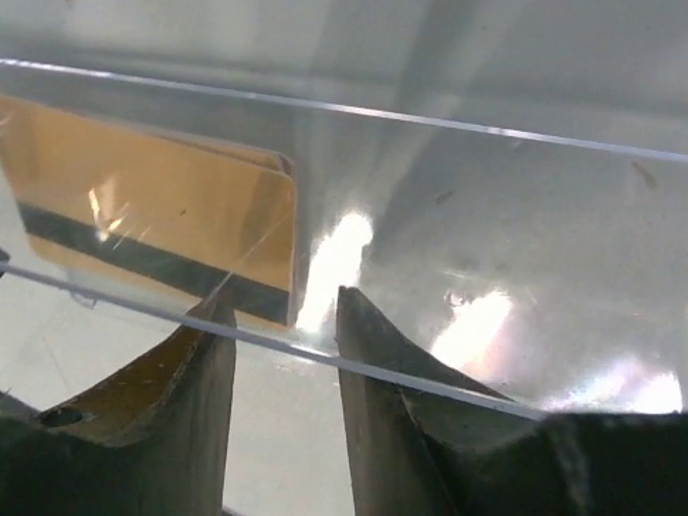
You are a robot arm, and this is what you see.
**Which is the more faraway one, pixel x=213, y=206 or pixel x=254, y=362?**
pixel x=254, y=362

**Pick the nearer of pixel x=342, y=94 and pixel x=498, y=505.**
pixel x=498, y=505

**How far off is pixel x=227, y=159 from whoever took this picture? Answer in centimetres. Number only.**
13.6

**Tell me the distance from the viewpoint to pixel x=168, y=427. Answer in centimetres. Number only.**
7.2

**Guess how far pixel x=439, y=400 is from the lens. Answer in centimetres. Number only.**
8.5

